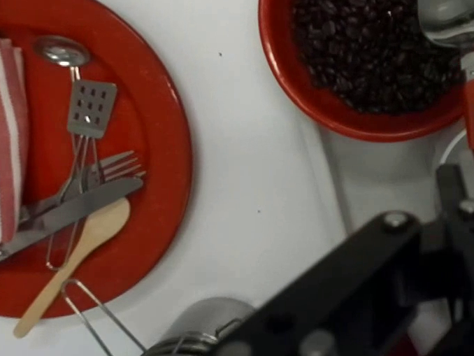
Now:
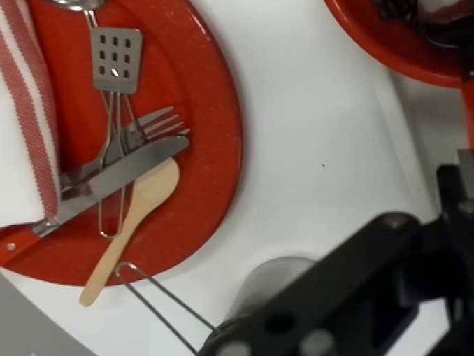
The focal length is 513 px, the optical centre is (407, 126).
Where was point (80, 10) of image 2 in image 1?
[68, 65]
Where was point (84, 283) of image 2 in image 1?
[21, 315]
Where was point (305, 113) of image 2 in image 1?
[247, 163]
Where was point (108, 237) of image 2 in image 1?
[53, 269]
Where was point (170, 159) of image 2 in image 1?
[123, 198]
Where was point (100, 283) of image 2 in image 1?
[37, 315]
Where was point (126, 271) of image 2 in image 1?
[64, 301]
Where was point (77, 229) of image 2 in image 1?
[23, 263]
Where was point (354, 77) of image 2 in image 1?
[291, 134]
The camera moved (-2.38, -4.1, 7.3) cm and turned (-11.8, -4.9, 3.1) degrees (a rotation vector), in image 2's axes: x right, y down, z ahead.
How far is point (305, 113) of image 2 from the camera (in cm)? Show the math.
Match in image 1: (247, 163)
Lens distortion: small
Without the rotation = (247, 163) rotated by (11.8, 4.9, -3.1) degrees = (293, 65)
Parallax in y = 65 - 113 = -48 px
Pixels from centre = 65 - 126 = -61 px
Depth = (focal length · move down - pixels from centre · move ahead) / parallax = (513 · (-4.1) - (-61) · 7.3) / (-48) = (-2103.3 - (-445.3)) / (-48) = -1658 / (-48) = 34.5 cm
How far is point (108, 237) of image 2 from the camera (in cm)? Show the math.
Match in image 1: (53, 269)
Lens distortion: small
Without the rotation = (53, 269) rotated by (11.8, 4.9, -3.1) degrees = (130, 171)
Parallax in y = 171 - 237 = -66 px
Pixels from centre = 171 - 126 = 45 px
Depth = (focal length · move down - pixels from centre · move ahead) / parallax = (513 · (-4.1) - 45 · 7.3) / (-66) = (-2103.3 - 328.5) / (-66) = -2431.8 / (-66) = 36.8 cm
